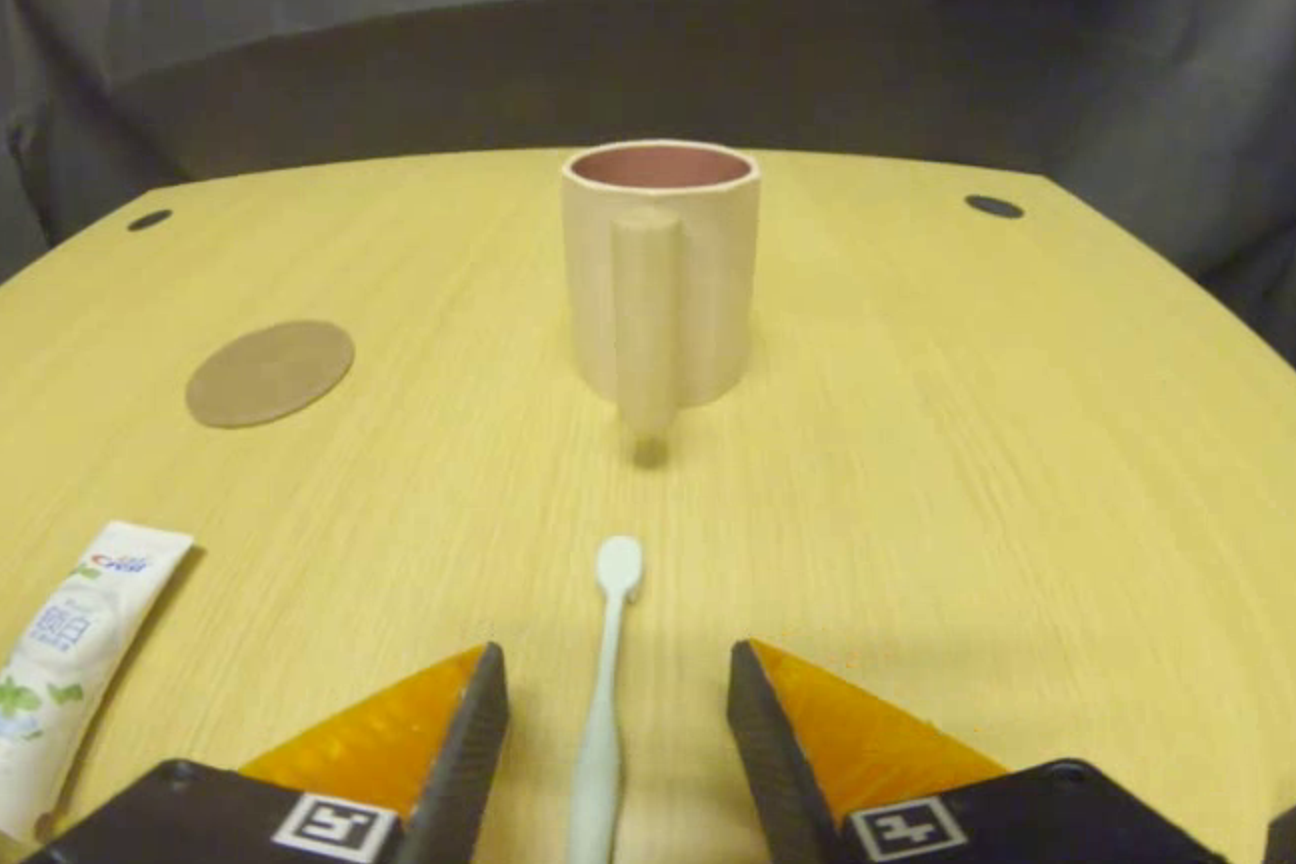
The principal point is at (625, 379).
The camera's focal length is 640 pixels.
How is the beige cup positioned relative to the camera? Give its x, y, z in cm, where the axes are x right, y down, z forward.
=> [1.1, -6.9, 20.3]
